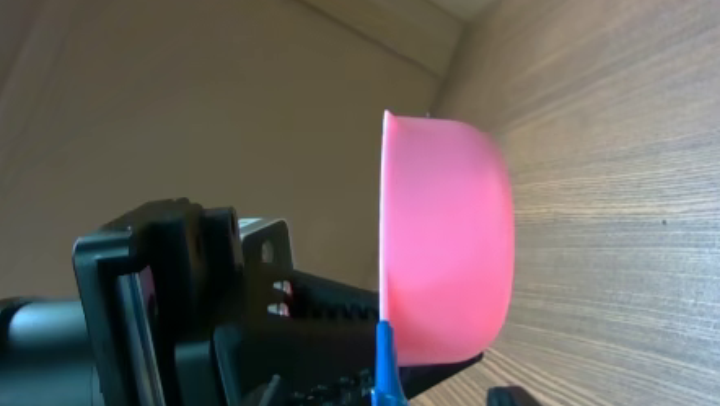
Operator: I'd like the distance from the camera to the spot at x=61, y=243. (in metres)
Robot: From where the picture was taken, the spot at x=61, y=243 is about 0.767 meters away.
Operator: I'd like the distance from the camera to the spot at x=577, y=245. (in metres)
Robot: From where the picture was taken, the spot at x=577, y=245 is about 0.392 meters away.
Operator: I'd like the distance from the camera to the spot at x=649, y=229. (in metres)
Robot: From where the picture was taken, the spot at x=649, y=229 is about 0.331 meters away.
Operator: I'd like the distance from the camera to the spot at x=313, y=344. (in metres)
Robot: From where the picture was taken, the spot at x=313, y=344 is about 0.137 meters away.
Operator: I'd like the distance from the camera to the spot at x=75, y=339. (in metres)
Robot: From where the picture was taken, the spot at x=75, y=339 is about 0.139 meters away.
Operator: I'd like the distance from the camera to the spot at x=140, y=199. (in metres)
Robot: From where the picture was taken, the spot at x=140, y=199 is about 0.789 meters away.
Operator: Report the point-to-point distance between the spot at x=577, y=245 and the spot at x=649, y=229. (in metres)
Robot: The actual distance between the spot at x=577, y=245 and the spot at x=649, y=229 is close to 0.067 meters.
